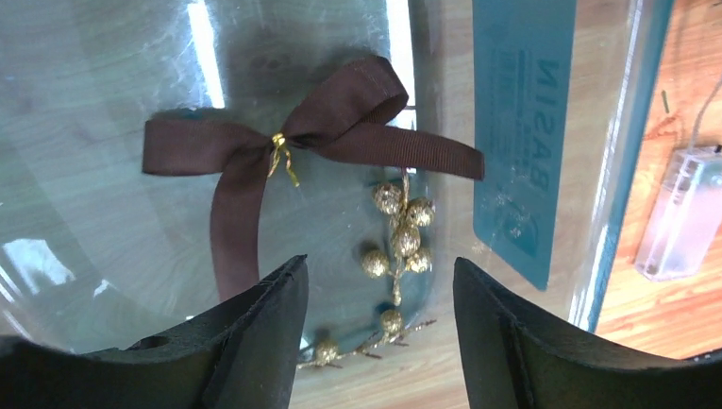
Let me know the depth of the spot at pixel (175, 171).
15.1 cm, roughly.
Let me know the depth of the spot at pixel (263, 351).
9.2 cm, roughly.
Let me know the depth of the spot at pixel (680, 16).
17.4 cm, roughly.
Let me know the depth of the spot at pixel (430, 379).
25.9 cm, roughly.
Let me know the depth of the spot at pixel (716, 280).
26.2 cm, roughly.
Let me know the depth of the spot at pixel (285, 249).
19.7 cm, roughly.
